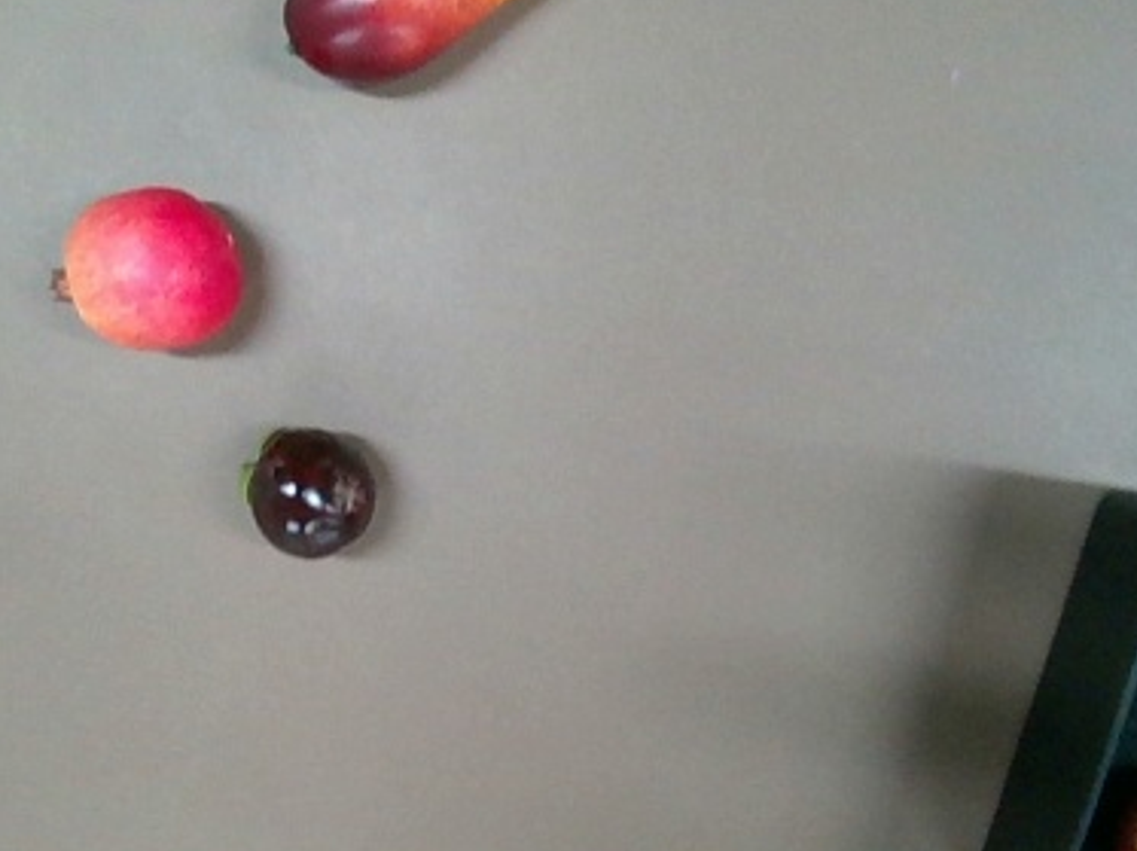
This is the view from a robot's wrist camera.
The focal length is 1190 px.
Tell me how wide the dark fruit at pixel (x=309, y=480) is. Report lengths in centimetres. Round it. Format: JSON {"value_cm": 6}
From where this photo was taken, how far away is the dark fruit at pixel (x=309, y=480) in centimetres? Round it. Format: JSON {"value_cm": 54}
